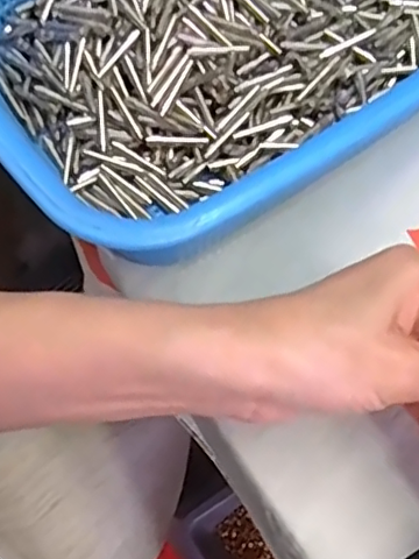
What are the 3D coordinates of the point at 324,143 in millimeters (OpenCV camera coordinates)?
(44, -51, 250)

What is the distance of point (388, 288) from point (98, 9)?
0.20m

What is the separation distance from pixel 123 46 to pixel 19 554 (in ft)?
1.07

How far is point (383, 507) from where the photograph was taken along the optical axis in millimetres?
268

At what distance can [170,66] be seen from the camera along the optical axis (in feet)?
1.03

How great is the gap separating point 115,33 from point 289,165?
13.2cm

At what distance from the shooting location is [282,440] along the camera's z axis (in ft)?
0.92

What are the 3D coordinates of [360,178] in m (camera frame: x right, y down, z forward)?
(0.074, -0.048, 0.321)

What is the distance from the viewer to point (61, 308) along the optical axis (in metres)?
0.23

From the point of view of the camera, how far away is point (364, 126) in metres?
0.25

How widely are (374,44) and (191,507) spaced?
0.68 metres

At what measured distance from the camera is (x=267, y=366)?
8.22 inches

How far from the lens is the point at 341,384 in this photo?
21.3cm

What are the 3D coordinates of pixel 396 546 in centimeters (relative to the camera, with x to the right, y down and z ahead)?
(7.8, 11.2, 26.0)

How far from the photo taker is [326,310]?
0.713 feet

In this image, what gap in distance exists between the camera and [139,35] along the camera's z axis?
1.048ft
